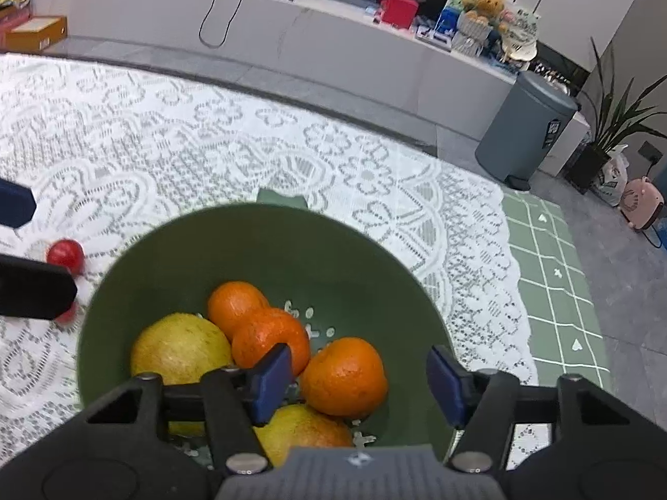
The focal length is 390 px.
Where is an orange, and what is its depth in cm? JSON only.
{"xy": [345, 382], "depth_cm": 18.3}
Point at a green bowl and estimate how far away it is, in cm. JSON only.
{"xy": [302, 257], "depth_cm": 25.0}
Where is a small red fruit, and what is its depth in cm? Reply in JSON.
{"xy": [65, 252], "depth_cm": 22.3}
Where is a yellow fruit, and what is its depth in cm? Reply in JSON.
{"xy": [180, 347], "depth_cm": 18.0}
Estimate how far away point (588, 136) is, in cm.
151.3
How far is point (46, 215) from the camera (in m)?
0.257
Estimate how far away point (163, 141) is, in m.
0.362
